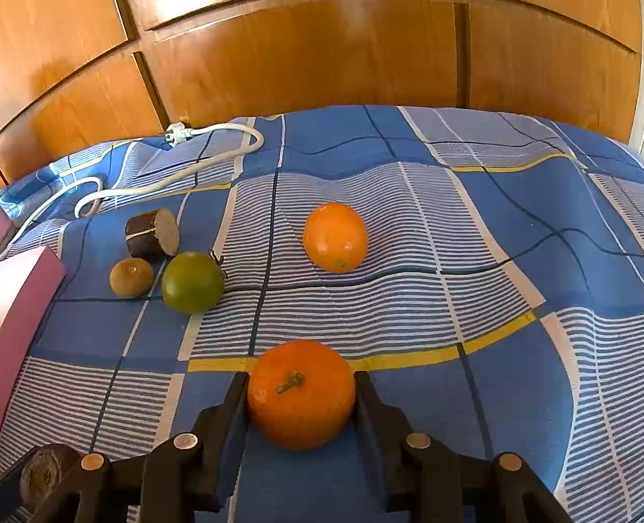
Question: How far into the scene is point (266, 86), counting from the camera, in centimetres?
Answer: Around 34.0 centimetres.

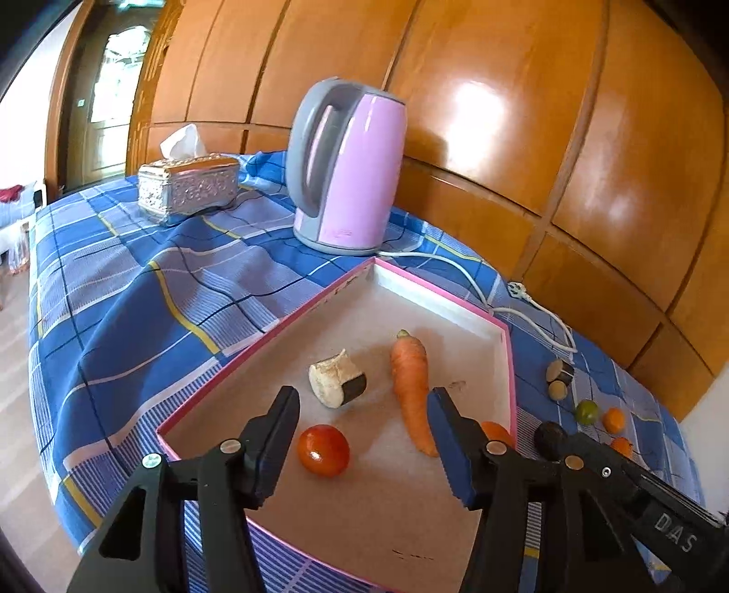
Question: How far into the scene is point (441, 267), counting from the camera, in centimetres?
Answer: Around 45.0 centimetres.

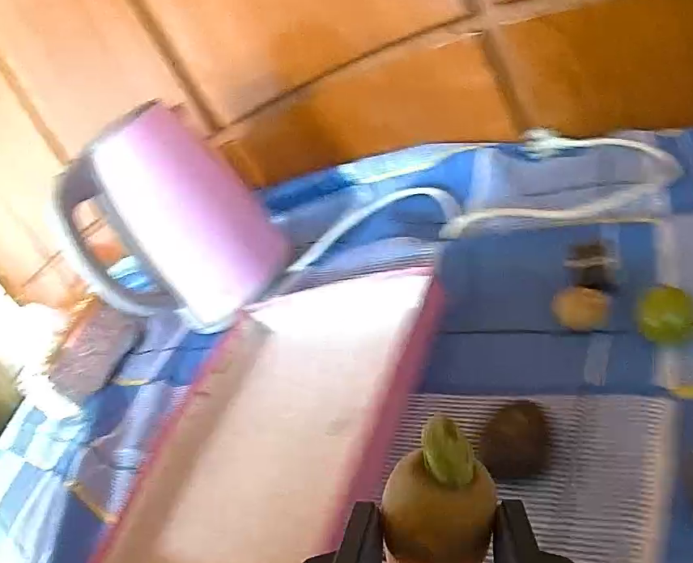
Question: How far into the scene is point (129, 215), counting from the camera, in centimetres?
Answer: Around 44.7 centimetres.

